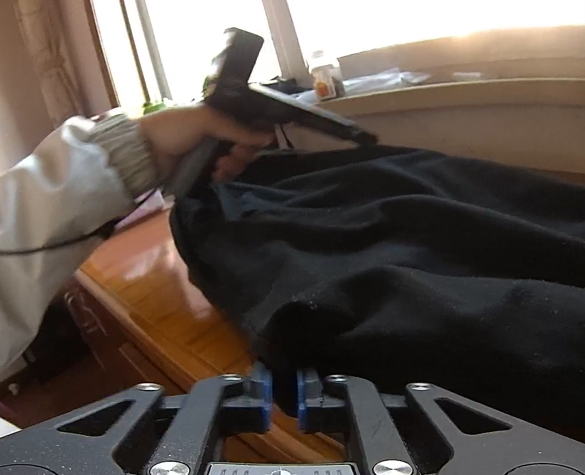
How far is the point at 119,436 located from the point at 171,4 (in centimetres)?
121.2

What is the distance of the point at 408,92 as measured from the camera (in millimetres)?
466

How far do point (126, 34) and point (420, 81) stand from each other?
1059 mm

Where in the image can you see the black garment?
(453, 256)

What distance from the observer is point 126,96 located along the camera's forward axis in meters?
1.137

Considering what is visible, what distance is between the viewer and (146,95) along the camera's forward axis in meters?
1.155

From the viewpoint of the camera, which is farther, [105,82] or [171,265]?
[105,82]

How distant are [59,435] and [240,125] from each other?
35.2 centimetres

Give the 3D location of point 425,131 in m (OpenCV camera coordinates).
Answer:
(0.184, -0.152, 0.490)

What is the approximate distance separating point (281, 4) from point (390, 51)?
0.927 feet

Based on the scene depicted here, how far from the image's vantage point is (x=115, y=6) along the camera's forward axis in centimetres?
102.9

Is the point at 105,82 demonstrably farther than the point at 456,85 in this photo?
Yes

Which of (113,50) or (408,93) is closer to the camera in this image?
(408,93)

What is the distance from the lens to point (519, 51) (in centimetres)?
40.5

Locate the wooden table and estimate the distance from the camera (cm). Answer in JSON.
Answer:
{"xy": [153, 287], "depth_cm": 36.5}

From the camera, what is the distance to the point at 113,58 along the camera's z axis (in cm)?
108.5

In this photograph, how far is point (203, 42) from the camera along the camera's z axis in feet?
3.075

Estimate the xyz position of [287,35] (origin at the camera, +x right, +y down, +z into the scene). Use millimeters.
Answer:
(-8, -417, 695)

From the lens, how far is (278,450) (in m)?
0.148
